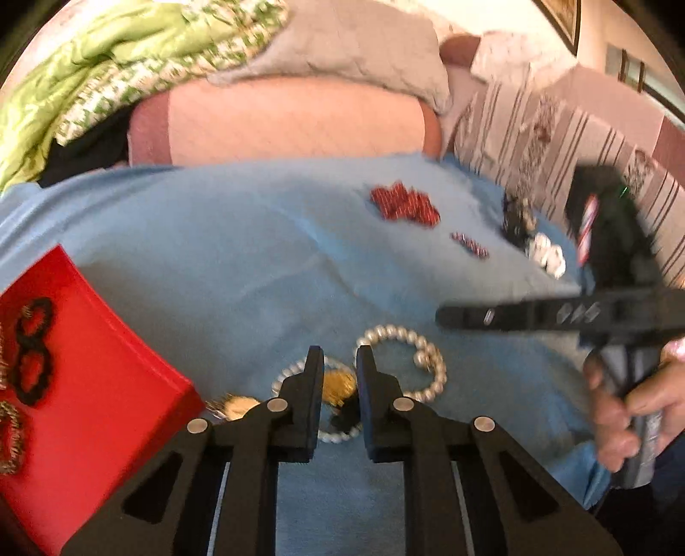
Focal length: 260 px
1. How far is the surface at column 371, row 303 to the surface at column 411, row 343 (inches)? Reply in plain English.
It's about 1.9 inches.
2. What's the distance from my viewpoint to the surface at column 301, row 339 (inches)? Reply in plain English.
Roughly 7.3 inches.
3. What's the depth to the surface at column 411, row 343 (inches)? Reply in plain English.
Looks like 7.8 inches.
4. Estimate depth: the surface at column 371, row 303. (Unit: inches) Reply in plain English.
8.8 inches or so.
